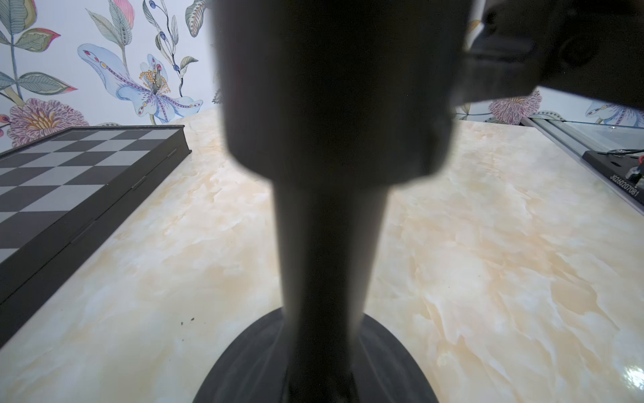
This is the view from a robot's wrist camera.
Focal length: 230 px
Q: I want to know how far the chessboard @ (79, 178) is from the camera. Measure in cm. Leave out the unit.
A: 20.5
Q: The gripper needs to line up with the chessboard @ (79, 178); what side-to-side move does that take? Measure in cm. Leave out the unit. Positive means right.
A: -21.7
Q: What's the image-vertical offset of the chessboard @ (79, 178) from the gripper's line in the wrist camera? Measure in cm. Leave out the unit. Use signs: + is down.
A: -0.9
